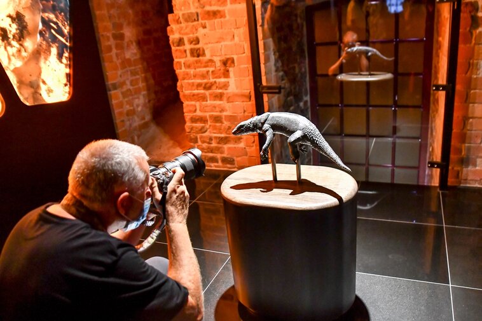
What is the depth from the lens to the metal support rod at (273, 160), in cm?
181.2
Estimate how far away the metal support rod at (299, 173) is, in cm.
173.9
